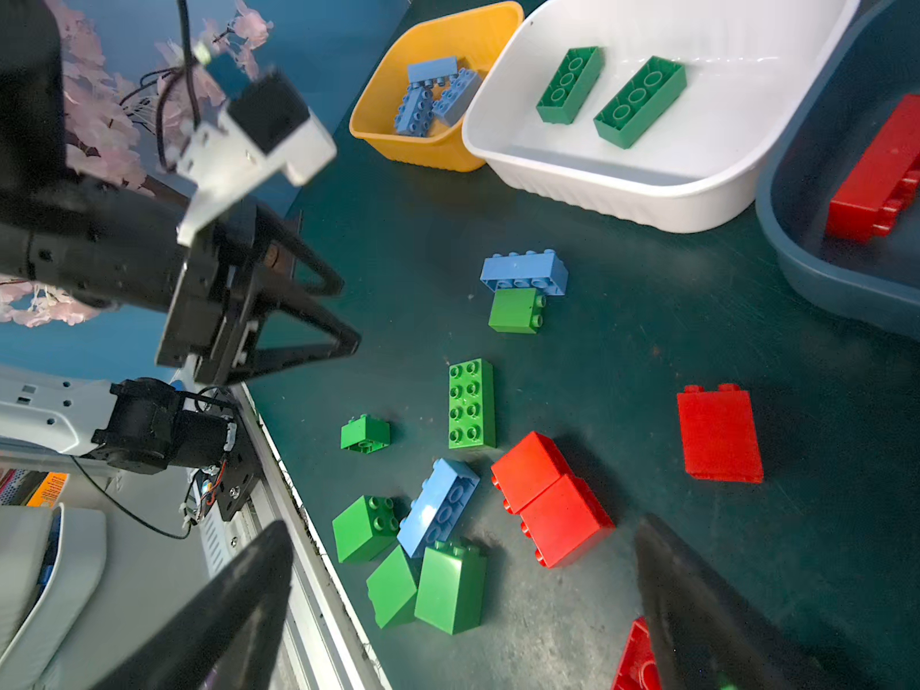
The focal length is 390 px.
- Would moving the gripper to the right take it away from the long red lego at column 533, row 466? (yes/no)
= no
- Can you tell me which way the gripper should slide sideways to avoid the green lego at column 648, row 94?
= left
- In screen terms, is the long red lego at column 533, row 466 up or down from the green lego at column 648, row 94?
= down
